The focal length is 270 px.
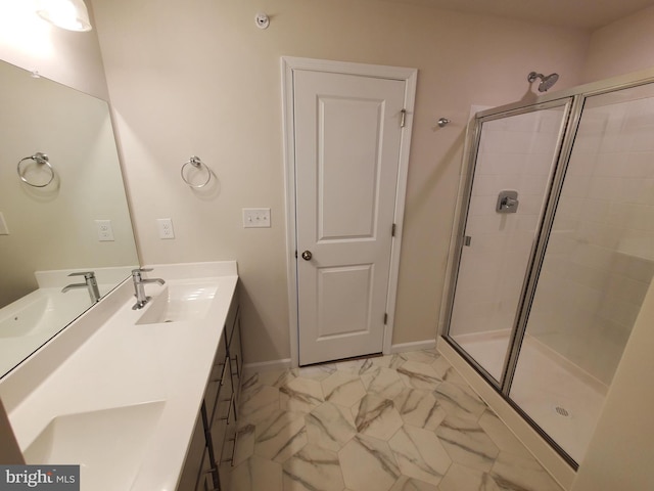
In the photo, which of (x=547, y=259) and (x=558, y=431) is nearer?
(x=558, y=431)

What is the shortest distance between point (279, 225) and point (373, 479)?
1.46 meters

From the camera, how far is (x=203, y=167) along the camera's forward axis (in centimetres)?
155

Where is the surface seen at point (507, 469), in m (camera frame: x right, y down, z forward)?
(0.94, 1.16, 1.39)

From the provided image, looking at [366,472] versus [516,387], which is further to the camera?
[516,387]

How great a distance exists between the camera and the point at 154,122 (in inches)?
56.9

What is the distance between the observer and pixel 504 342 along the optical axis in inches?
89.7

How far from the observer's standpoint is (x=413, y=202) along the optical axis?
1880 millimetres

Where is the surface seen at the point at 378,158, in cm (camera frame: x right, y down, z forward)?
(33, -56, 173)

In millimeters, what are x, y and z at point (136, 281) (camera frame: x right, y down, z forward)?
(-953, 181, 1339)

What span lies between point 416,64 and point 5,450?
2110 mm

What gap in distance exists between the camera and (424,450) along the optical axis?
58.4 inches

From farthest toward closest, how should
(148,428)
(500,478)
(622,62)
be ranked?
(622,62), (500,478), (148,428)

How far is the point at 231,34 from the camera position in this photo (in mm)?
1406

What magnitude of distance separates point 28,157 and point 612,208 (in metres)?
3.10

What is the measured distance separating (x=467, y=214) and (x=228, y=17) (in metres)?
1.92

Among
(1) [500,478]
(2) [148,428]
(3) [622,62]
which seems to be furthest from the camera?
(3) [622,62]

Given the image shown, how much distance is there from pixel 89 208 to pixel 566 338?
10.5 ft

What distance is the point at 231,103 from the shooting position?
149cm

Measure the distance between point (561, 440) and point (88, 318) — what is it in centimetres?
241

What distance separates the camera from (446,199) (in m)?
1.94

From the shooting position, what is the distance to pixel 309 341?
2.02m

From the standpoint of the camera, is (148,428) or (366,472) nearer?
(148,428)
